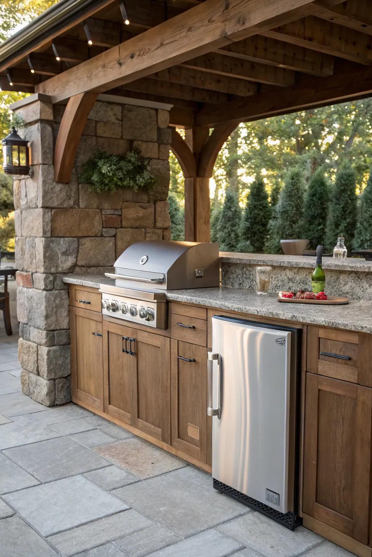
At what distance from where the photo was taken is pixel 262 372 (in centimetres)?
243

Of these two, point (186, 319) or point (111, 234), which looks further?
point (111, 234)

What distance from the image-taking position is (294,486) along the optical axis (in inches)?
94.6

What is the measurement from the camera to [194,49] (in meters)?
2.76

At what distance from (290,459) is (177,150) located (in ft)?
15.5

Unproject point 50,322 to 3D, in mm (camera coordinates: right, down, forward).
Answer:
(-1009, 326, 4122)

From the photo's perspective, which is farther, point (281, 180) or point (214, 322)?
point (281, 180)

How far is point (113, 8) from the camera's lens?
316cm

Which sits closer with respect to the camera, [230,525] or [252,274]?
[230,525]

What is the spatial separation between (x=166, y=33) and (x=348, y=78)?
2.19 meters

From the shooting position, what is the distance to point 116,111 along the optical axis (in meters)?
4.35

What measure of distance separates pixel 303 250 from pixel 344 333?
14.9ft

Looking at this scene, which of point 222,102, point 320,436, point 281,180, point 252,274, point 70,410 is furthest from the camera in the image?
point 281,180

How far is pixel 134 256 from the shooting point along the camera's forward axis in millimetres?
3576

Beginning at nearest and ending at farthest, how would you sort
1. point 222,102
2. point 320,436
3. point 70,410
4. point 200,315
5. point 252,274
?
point 320,436, point 200,315, point 252,274, point 70,410, point 222,102

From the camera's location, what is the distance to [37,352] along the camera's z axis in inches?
168

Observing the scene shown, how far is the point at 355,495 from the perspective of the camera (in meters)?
2.18

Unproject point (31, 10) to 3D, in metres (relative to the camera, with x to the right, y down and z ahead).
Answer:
(-3.50, -6.09, 12.68)

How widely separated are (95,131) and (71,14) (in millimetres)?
1146

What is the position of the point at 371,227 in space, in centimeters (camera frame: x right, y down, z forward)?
(318, -88, 957)

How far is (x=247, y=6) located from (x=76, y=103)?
1.66m

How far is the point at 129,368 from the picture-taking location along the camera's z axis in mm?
3486

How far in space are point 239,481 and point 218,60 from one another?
9.87 ft
